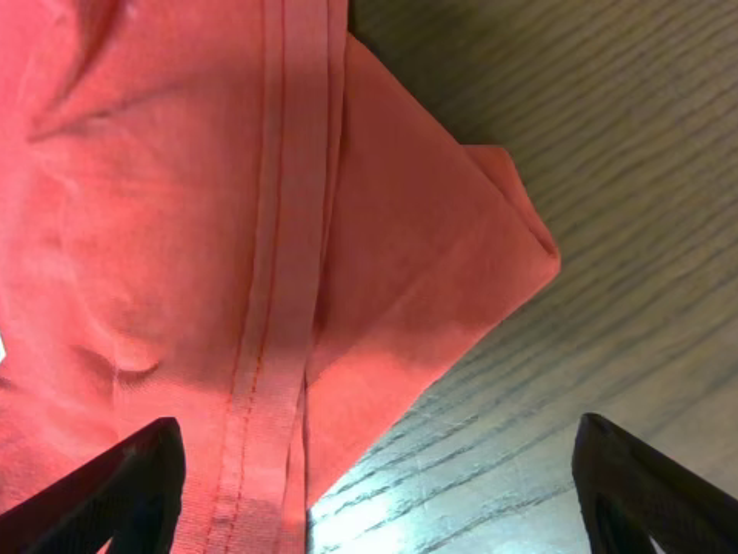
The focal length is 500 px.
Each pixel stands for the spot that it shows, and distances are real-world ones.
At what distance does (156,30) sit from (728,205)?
0.181 m

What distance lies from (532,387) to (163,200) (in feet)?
0.417

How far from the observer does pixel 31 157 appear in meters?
0.157

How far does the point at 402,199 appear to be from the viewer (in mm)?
148

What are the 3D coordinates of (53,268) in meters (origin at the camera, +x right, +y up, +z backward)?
(-0.100, 0.003, -0.159)

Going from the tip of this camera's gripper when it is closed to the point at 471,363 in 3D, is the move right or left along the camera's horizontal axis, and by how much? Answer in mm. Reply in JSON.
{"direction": "right", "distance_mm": 30}

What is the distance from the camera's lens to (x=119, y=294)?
156mm

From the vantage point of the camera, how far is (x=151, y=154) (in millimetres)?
154

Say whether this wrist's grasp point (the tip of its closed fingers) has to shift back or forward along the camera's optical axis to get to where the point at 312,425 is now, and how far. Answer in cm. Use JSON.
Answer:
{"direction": "forward", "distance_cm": 6.1}

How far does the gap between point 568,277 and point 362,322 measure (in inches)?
2.52

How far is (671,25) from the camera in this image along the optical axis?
146mm

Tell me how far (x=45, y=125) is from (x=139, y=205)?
4.0cm

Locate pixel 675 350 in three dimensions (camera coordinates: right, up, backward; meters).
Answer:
(0.093, -0.022, -0.149)

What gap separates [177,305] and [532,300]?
0.110 m

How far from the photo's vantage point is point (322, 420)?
0.156 meters

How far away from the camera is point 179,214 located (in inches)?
6.08

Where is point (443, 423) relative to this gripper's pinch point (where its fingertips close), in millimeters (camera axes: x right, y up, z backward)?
(22, -11, -59)

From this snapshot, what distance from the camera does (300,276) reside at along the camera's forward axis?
0.499 ft

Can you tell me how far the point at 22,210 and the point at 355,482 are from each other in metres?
0.137

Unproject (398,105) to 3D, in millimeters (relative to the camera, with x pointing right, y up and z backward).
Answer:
(9, 51, -147)

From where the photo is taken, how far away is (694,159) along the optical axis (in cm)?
14.7

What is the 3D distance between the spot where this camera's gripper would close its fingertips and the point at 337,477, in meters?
0.068
